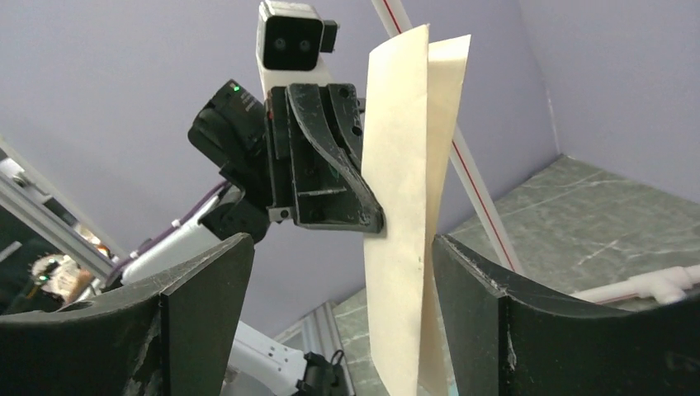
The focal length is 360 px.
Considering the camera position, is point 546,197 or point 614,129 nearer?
point 614,129

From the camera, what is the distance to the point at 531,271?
0.690 metres

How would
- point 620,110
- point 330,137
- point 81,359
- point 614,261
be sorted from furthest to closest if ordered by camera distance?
point 620,110, point 614,261, point 330,137, point 81,359

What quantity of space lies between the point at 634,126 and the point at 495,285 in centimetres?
77.6

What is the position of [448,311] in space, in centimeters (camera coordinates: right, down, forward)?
(3.2, 4.0, 12.4)

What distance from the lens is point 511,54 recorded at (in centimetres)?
79.8

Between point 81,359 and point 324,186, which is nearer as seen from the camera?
point 81,359

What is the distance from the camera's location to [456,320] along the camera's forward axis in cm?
11.6

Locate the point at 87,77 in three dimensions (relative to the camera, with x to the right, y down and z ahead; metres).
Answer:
(-0.491, -0.217, 0.646)

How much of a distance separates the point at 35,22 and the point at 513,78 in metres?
0.932

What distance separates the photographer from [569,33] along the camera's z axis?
26.96 inches

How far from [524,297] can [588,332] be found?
29 mm

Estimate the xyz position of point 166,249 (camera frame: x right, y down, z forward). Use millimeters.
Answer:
(-222, 62, 415)

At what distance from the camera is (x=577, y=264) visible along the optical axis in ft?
2.141

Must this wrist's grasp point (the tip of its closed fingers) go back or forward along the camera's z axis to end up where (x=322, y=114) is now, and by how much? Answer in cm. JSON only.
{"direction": "forward", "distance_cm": 9.3}

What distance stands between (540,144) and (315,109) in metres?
0.834

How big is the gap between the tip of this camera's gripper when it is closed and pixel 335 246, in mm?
725

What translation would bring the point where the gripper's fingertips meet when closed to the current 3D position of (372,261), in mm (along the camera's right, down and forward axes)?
(15, 19, 58)

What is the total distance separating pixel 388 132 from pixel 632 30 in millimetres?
618

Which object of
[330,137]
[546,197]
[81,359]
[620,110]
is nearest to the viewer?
[81,359]

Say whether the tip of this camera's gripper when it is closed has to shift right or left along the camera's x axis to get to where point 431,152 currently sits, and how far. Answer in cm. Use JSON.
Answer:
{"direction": "right", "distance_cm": 3.9}

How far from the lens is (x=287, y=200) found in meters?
0.264

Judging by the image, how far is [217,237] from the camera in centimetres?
37.7

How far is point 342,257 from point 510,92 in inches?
22.03

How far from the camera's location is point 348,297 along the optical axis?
0.935 meters

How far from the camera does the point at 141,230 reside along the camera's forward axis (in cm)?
77.3

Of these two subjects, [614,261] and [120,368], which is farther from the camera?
[614,261]
